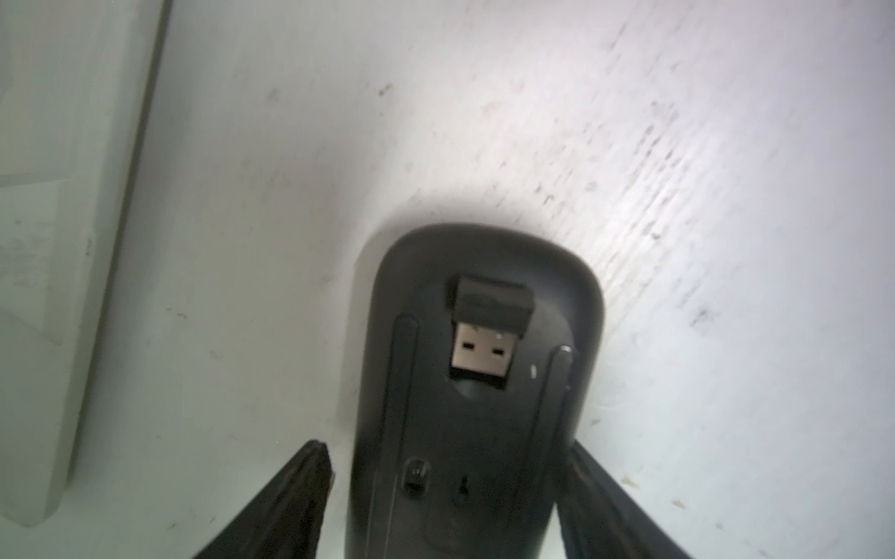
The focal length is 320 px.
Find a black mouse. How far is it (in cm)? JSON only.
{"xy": [478, 436], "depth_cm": 7.3}
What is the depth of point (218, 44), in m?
0.080
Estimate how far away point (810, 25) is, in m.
0.066
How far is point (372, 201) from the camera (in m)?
0.085
